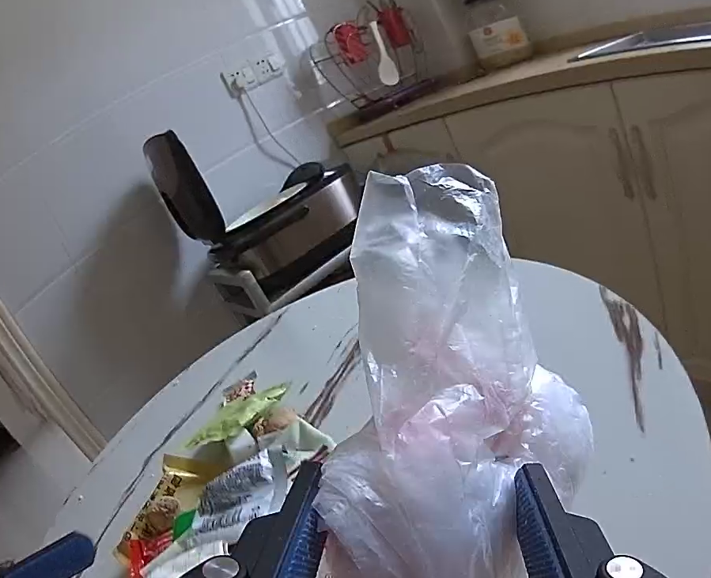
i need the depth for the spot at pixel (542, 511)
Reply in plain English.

Maybe 8.9 cm.

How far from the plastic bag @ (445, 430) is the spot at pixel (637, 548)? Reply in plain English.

The distance is about 10.2 cm.

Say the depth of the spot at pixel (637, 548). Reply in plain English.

That's 13.7 cm.

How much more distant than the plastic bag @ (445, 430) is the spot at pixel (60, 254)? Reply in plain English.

By about 88.2 cm.

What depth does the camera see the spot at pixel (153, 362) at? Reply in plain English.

It's about 113.3 cm away.

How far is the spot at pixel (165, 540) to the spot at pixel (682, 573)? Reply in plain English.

Around 27.7 cm.

